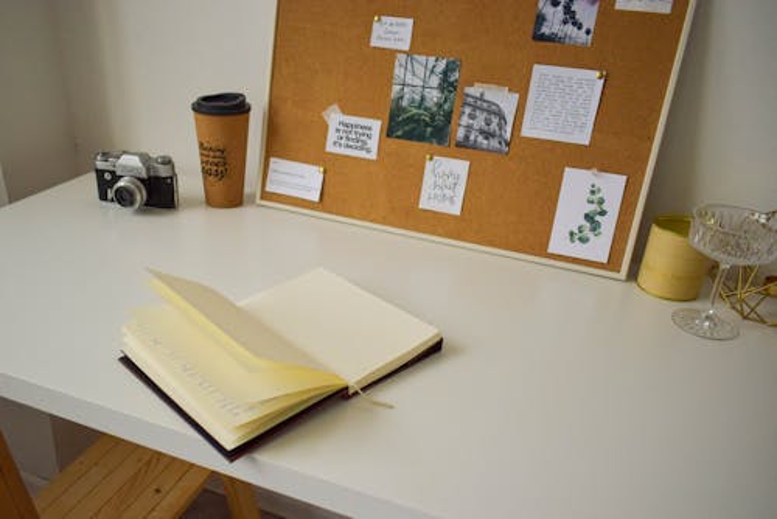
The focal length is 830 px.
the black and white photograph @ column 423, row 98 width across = 11.0cm
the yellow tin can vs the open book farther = The yellow tin can
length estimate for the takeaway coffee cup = 15.1cm
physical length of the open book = 31.2cm
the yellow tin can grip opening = 8.0cm
